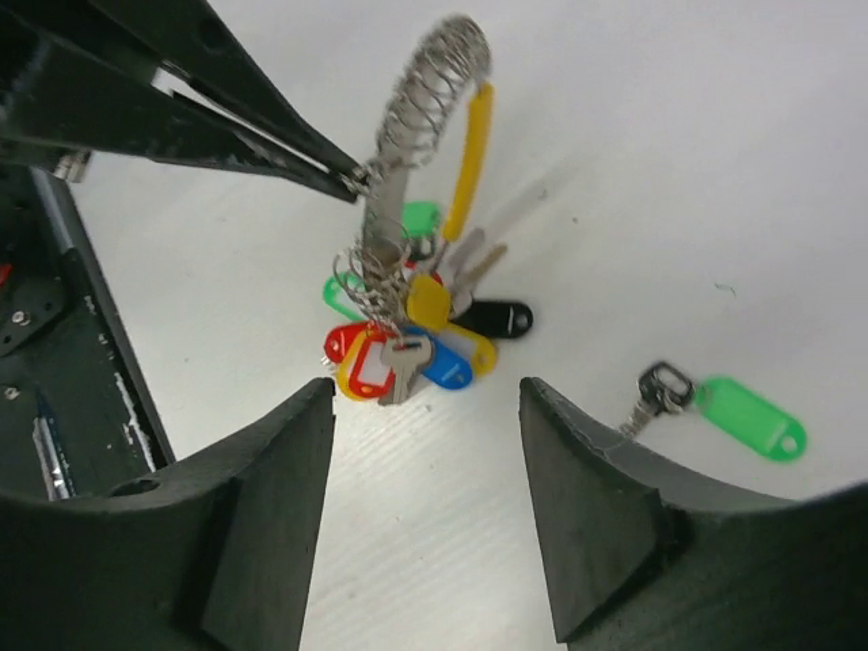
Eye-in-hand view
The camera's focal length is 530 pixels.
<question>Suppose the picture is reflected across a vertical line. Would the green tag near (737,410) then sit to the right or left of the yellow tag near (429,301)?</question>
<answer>Left</answer>
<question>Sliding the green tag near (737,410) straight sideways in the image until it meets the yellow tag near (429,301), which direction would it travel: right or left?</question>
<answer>Left</answer>
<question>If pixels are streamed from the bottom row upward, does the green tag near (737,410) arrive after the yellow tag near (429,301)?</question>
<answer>No</answer>
